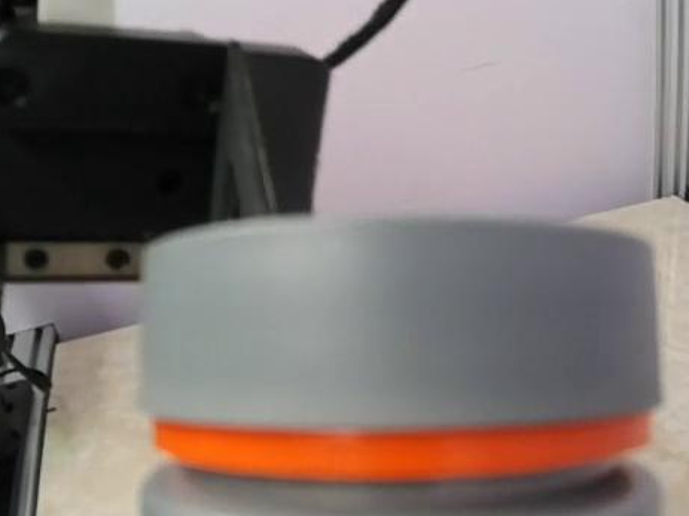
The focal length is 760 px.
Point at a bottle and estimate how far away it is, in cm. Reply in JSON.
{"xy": [399, 408], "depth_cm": 5.2}
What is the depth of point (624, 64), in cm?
84.3
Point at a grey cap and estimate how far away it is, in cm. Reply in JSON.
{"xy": [286, 323], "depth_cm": 5.2}
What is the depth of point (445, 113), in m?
0.80
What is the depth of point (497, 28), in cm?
77.5
